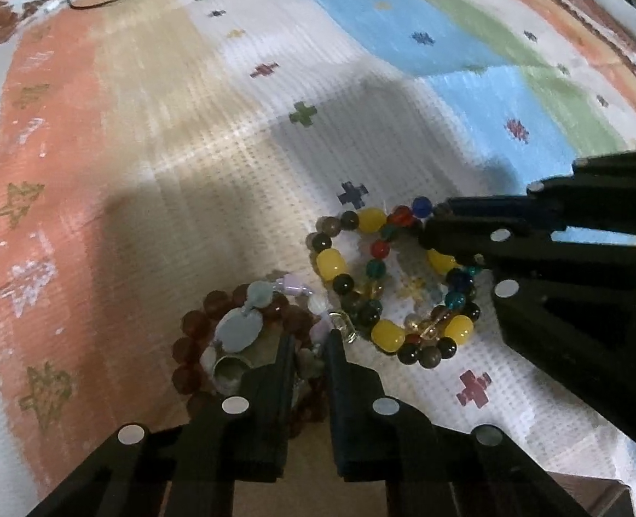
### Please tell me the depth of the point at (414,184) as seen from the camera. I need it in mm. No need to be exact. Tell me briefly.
About 174 millimeters from the camera.

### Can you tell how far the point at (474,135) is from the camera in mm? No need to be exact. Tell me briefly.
Somewhere near 187 millimeters.

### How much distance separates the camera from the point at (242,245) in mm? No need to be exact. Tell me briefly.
About 159 millimeters from the camera.

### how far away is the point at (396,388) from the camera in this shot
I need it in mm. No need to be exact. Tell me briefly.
139 millimeters, roughly.

